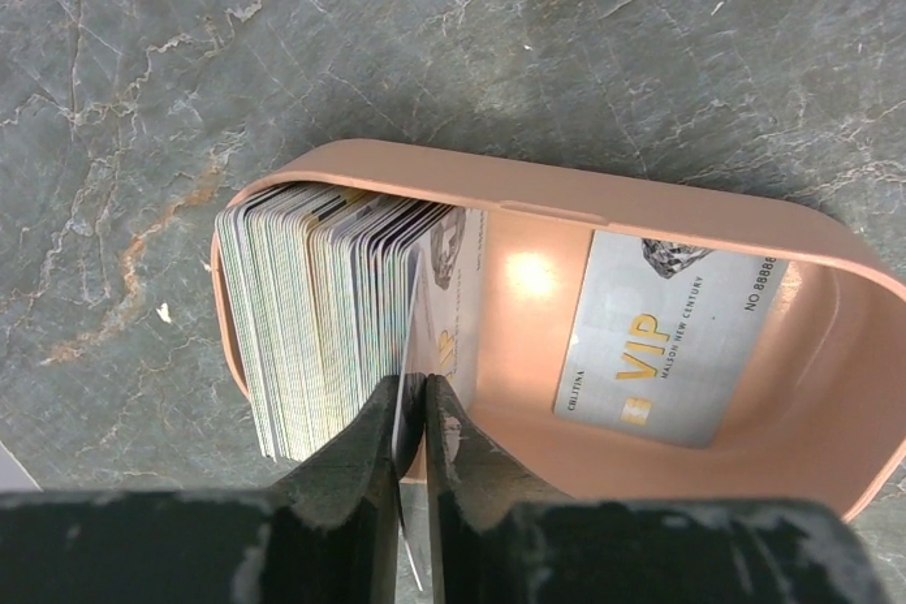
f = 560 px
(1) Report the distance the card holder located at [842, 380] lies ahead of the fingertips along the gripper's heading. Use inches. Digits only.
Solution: 0.2
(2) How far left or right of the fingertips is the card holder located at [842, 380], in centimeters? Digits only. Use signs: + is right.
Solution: 12.3
